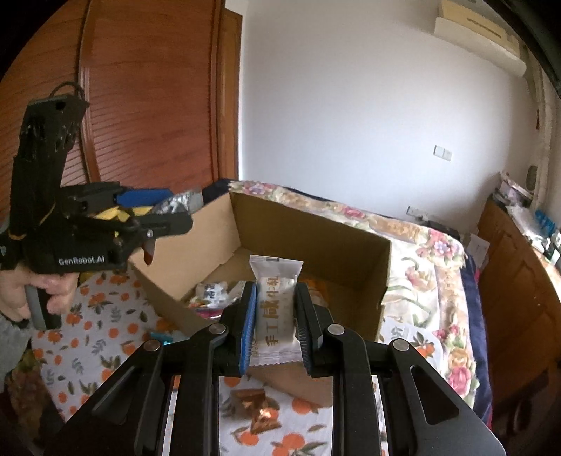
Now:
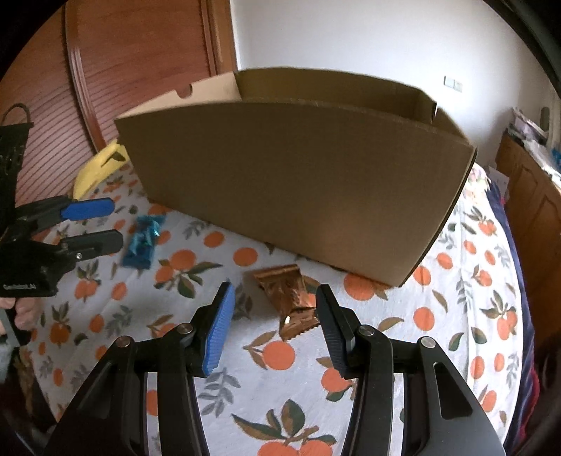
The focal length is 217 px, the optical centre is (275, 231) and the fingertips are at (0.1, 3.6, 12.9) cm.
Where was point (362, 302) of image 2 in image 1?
[302, 414]
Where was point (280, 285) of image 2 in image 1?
[252, 403]
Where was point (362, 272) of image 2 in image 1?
[304, 397]
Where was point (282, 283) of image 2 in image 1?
[254, 402]
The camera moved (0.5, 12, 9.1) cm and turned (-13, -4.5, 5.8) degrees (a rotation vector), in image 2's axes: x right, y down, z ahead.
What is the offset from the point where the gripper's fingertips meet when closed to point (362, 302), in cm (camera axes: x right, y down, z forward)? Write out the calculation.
Match in image 1: (302, 414)
Lens distortion: too large to triangulate
Depth by eye: about 14.6 cm
Right of the camera: about 6.5 cm
Down from the camera: about 5.3 cm
From the fingertips = (right, down, depth) - fingertips = (6.5, 5.3, 14.6) - (0.1, 3.6, 12.9) = (6.4, 1.7, 1.7) cm
Between the fingers? no
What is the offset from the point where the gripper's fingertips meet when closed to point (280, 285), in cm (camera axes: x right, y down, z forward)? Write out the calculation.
Match in image 1: (252, 403)
Lens distortion: too large to triangulate
Depth by eye: about 15.4 cm
Right of the camera = (x - centre x) * depth / focal length = (280 - 275) * 15.4 / 217 = 0.4 cm
Down from the camera = (y - centre y) * depth / focal length = (285 - 231) * 15.4 / 217 = 3.8 cm
From the fingertips = (right, down, depth) - fingertips = (0.4, 3.8, 15.4) - (0.1, 3.6, 12.9) = (0.3, 0.2, 2.5) cm
Between the fingers? no
